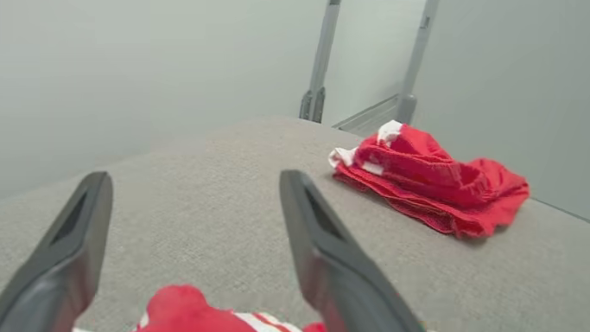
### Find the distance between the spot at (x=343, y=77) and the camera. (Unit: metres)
1.358 metres

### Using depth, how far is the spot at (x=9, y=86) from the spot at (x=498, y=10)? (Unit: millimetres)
982 millimetres

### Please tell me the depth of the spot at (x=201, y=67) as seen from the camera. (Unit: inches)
34.8 inches

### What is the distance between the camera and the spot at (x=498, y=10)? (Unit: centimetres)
99.9 centimetres

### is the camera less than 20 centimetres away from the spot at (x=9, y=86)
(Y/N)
N

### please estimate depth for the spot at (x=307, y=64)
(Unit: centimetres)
122.7 centimetres

